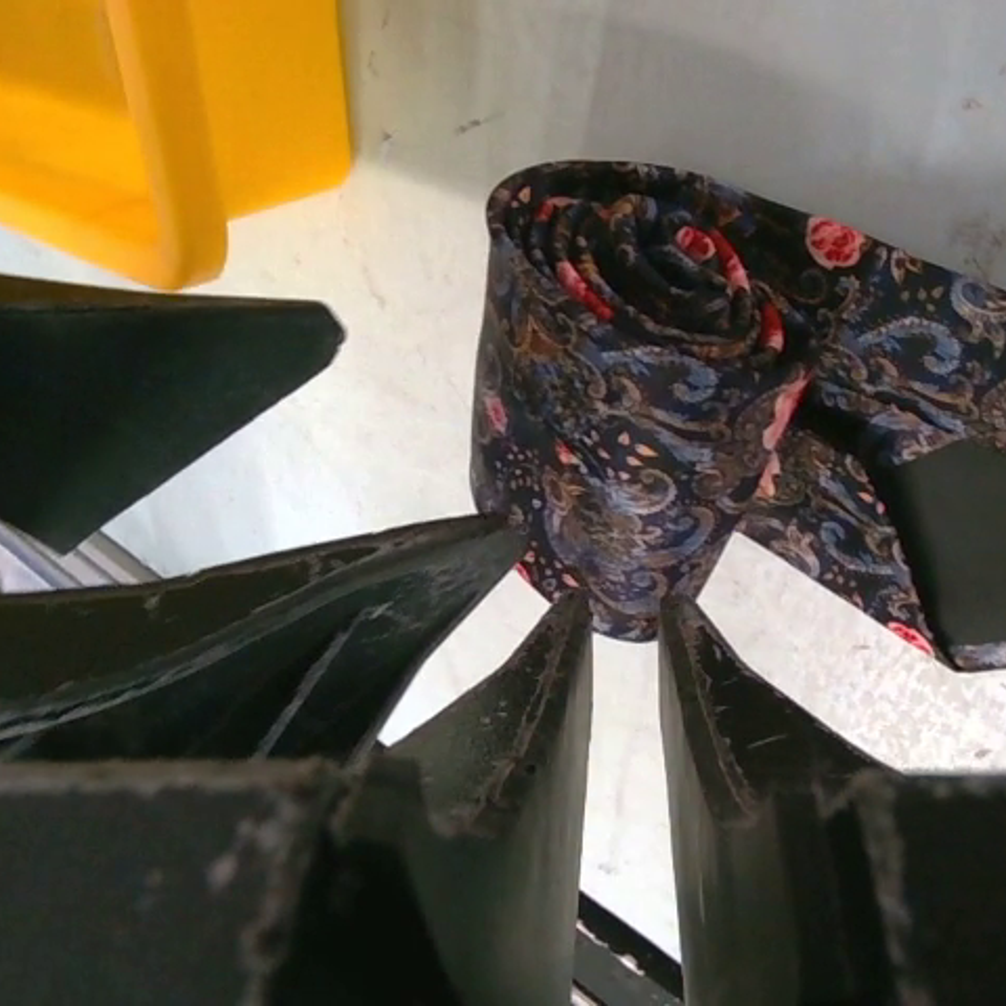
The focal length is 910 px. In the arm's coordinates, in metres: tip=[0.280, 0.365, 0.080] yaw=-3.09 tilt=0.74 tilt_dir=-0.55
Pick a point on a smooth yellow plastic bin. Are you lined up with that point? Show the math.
Smooth yellow plastic bin: pixel (22, 145)
Where the gripper would land if it went straight down: (718, 537)
Error right in the picture ~ -0.257 m
Error up in the picture ~ 0.056 m
Picture right, in the arm's axes = (cos(yaw), sin(yaw)) = (cos(-3.09), sin(-3.09)) = (-0.999, -0.052)
Picture up, in the arm's axes = (-sin(yaw), cos(yaw)) = (0.052, -0.999)
Move = error right * picture right + error up * picture up = -0.257 * (-0.999, -0.052) + 0.056 * (0.052, -0.999) = (0.260, -0.043) m
Goal = tip + move = (0.280, 0.365) + (0.260, -0.043) = (0.540, 0.322) m
Distance to move = sqrt(0.260**2 + (-0.043)**2) = 0.264 m
Lined up (within 0.02 m)? 0.264 >= 0.02, so no
